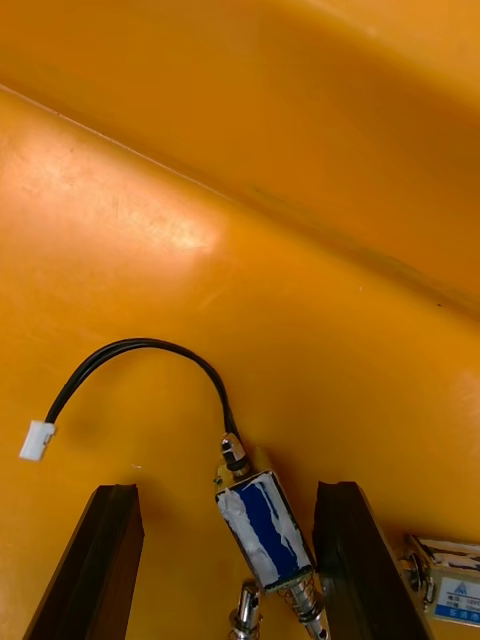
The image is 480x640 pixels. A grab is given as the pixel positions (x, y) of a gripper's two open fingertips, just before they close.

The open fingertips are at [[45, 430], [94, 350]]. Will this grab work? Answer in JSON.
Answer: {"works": false, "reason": "finger_hits_object"}

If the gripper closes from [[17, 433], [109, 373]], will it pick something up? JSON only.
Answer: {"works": false, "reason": "slips"}

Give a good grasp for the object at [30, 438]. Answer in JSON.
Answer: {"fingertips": [[13, 380], [113, 426]]}

